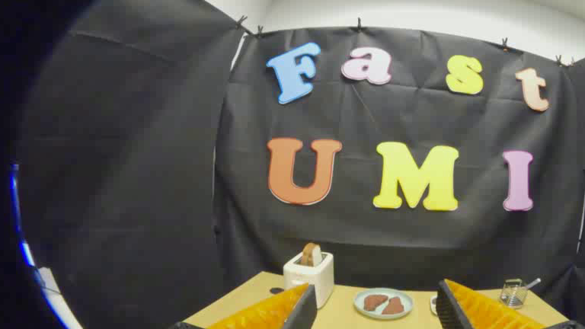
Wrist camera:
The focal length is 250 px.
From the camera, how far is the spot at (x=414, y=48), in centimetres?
It's 99.2 centimetres away.

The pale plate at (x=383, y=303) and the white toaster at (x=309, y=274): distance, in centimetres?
Best guess: 26.5 centimetres.

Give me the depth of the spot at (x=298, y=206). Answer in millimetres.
About 1019 millimetres from the camera.

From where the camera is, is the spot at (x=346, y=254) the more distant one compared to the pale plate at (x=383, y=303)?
Yes.

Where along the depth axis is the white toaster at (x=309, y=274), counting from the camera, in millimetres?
661 millimetres, roughly.

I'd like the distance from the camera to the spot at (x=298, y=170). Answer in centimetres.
It's roughly 105.1 centimetres from the lens.

